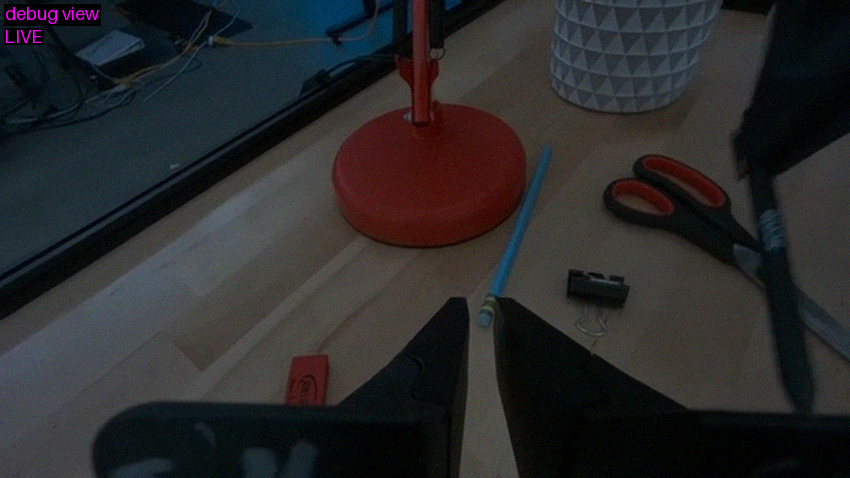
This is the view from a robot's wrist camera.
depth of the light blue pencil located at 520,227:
28.9 centimeters
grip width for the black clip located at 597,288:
1.9 centimeters
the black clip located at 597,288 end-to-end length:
3.3 centimeters
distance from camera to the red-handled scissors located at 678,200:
29.2 centimeters
